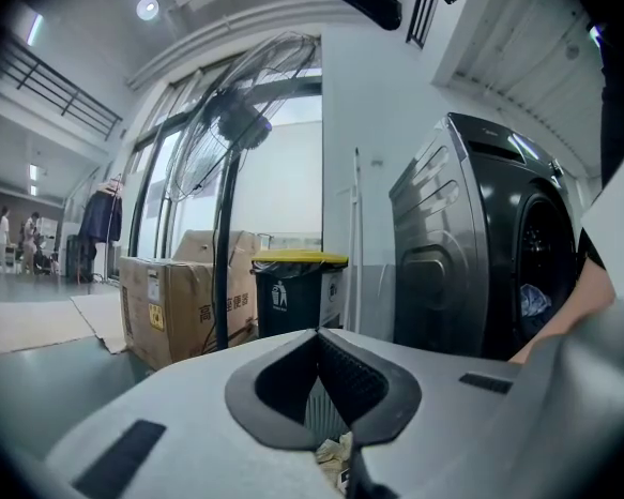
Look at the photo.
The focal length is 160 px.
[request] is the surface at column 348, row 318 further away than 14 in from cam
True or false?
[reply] True
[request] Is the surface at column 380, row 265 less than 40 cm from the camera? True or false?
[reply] False
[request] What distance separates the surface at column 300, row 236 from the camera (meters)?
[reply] It's 1.310 m away.
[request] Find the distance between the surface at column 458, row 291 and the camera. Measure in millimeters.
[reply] It's about 278 mm away.
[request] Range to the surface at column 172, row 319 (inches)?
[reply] The surface at column 172, row 319 sits about 17.5 in away.
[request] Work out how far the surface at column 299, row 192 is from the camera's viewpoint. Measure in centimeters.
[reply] Roughly 136.1 cm.
